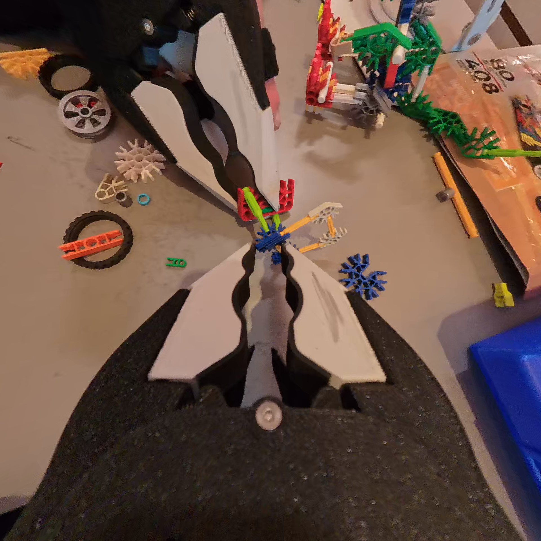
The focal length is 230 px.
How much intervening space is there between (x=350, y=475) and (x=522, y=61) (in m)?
0.428

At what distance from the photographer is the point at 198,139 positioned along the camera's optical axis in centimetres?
14.6

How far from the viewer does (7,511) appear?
0.133 meters

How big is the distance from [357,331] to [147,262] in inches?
6.24

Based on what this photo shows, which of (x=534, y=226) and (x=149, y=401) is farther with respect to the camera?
(x=534, y=226)

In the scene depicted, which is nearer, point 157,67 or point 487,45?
point 157,67

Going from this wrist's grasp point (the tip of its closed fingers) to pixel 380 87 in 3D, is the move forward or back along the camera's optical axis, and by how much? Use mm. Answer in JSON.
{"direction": "forward", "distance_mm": 36}

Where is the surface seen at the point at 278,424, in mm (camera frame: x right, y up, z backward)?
(2, -35, -51)

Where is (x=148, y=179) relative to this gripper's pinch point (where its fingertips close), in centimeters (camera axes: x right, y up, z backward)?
(-10.1, 6.1, -3.5)

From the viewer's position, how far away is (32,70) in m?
0.193

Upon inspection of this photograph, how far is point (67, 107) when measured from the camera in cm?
18.6

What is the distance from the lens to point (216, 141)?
0.195 metres

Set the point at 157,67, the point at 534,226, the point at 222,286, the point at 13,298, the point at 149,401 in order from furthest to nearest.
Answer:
the point at 534,226 → the point at 13,298 → the point at 157,67 → the point at 222,286 → the point at 149,401

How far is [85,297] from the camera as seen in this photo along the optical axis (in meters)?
0.163

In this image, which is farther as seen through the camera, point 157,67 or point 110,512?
point 157,67

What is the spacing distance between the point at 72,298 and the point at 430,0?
31.3cm

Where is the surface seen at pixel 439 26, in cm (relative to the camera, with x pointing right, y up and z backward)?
(18.6, 26.8, -25.0)

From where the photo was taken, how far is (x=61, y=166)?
0.599 feet

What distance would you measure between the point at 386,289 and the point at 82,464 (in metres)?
0.194

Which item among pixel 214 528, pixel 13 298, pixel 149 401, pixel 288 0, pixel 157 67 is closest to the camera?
pixel 214 528

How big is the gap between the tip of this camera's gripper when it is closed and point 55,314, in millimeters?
158

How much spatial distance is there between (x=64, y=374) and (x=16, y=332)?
4.4 centimetres

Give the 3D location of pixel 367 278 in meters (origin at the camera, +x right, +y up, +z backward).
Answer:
(0.077, -0.007, -0.180)

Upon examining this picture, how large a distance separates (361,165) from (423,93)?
101 mm

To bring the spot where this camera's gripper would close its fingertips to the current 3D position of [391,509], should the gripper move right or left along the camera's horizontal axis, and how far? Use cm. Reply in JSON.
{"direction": "right", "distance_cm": 2.0}

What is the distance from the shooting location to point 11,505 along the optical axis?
13.4cm

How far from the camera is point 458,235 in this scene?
0.203m
